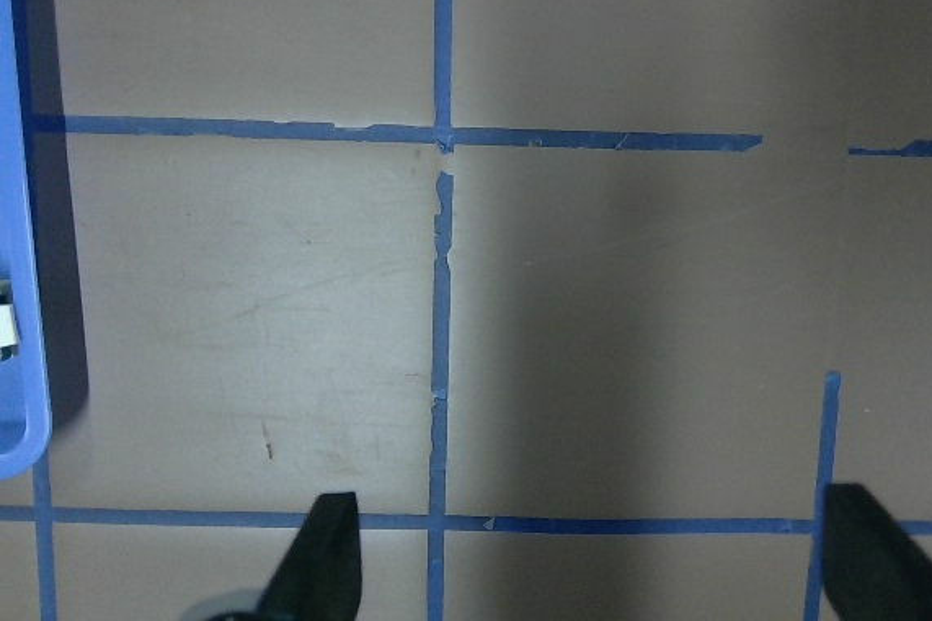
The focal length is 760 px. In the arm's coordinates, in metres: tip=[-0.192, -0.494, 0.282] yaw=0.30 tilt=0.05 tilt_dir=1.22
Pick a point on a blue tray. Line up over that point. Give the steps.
Blue tray: at (23, 375)
Where the gripper would land: (538, 290)
Error right in the picture ≈ -0.289 m
Error up in the picture ≈ -0.034 m
Picture right, in the arm's axes = (cos(yaw), sin(yaw)) = (cos(0.30), sin(0.30)) = (0.955, 0.296)
Picture up, in the arm's axes = (-sin(yaw), cos(yaw)) = (-0.296, 0.955)
Move = error right * picture right + error up * picture up = -0.289 * (0.955, 0.296) + (-0.034) * (-0.296, 0.955) = (-0.266, -0.118) m
New position = tip + move = (-0.192, -0.494) + (-0.266, -0.118) = (-0.458, -0.612) m
Length of the move = sqrt((-0.266)^2 + (-0.118)^2) = 0.291 m
Lined up before moving (within 0.02 m)? 0.291 >= 0.02, so no
